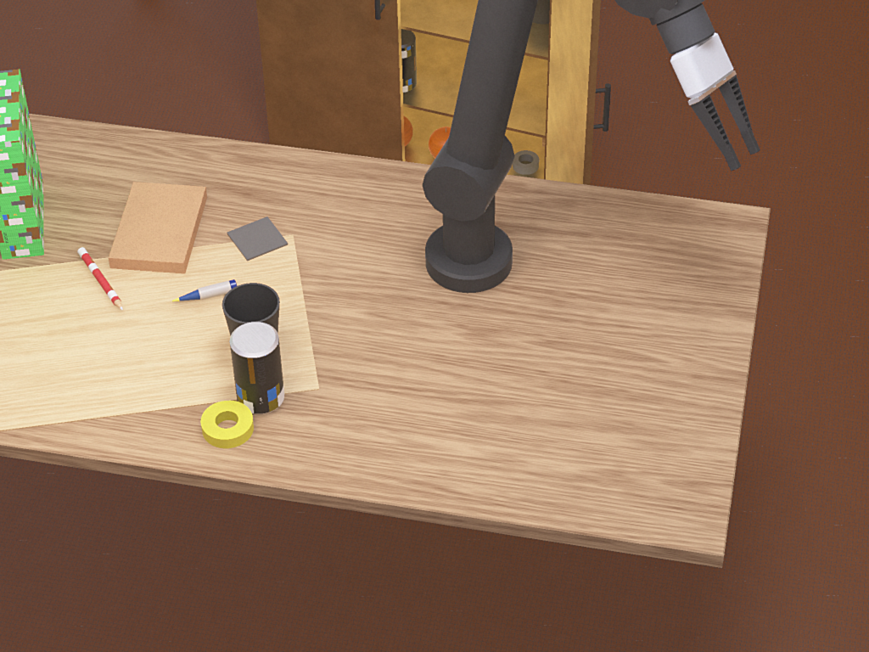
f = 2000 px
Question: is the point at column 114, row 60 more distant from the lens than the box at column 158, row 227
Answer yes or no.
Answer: yes

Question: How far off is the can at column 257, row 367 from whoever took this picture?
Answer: 2.7 meters

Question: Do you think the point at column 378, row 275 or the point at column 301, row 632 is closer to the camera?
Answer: the point at column 378, row 275

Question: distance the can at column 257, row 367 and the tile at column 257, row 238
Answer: 0.4 meters

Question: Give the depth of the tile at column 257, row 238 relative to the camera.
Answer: 3.0 meters

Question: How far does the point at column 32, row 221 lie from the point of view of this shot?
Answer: 2.9 meters

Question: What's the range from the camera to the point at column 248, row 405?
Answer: 2.7 meters

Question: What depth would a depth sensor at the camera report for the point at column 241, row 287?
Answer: 2.8 meters

